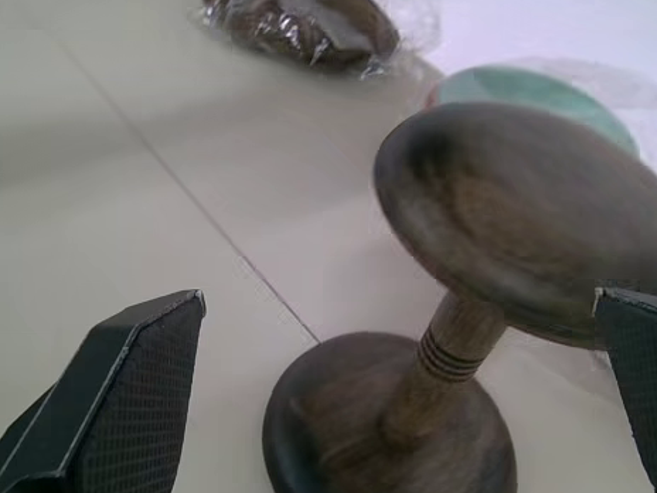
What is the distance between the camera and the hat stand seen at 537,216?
Roughly 6.9 in.
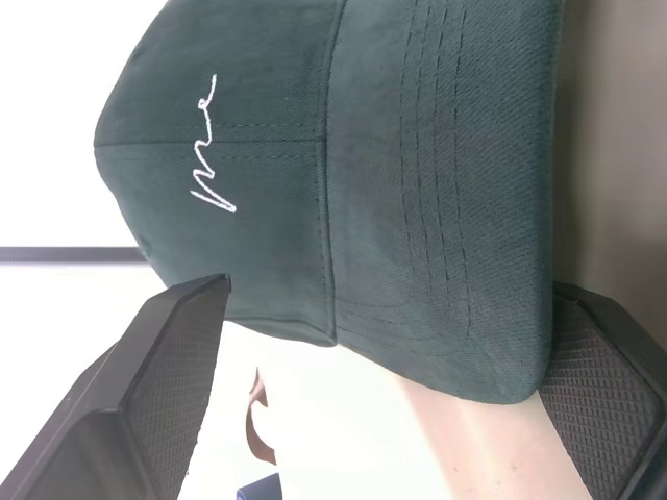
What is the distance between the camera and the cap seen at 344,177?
Roughly 4.3 in.
